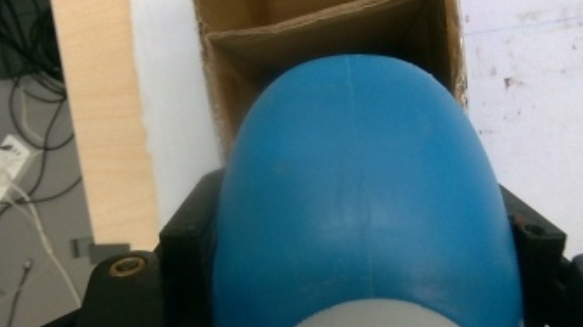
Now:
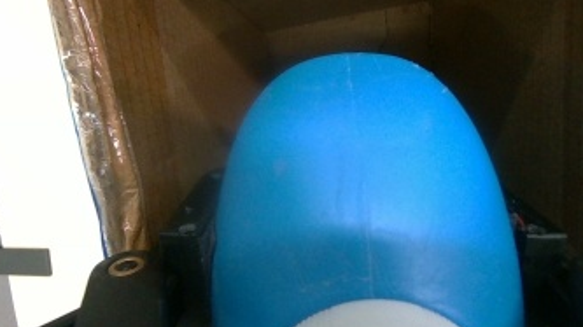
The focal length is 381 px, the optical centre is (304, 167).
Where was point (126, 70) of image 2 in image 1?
[232, 120]
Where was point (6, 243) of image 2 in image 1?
[97, 241]
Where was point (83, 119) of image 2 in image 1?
[221, 142]
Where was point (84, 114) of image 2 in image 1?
[221, 140]
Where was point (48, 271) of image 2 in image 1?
hidden
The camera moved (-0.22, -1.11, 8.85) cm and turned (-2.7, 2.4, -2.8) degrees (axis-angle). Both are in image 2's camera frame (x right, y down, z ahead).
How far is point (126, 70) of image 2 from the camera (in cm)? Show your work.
Same point in image 1: (232, 120)
Lens distortion: small
Without the rotation = (232, 120) rotated by (2.7, -2.4, 2.8) degrees = (218, 97)
Parallax in x = 218 − 126 = 92 px
Pixels from centre = 218 − 304 = -86 px
Depth = (focal length × move right − pixels from centre × move ahead) / parallax = (381 × (-0.22) − (-86) × 8.85) / 92 = (-83.82 − (-761.1)) / 92 = 677.28 / 92 = 7.4 cm
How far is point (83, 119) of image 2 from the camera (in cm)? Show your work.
Same point in image 1: (221, 142)
Lens distortion: small
Without the rotation = (221, 142) rotated by (2.7, -2.4, 2.8) degrees = (205, 119)
Parallax in x = 205 − 83 = 122 px
Pixels from centre = 205 − 304 = -99 px
Depth = (focal length × move right − pixels from centre × move ahead) / parallax = (381 × (-0.22) − (-99) × 8.85) / 122 = (-83.82 − (-876.15)) / 122 = 792.33 / 122 = 6.5 cm
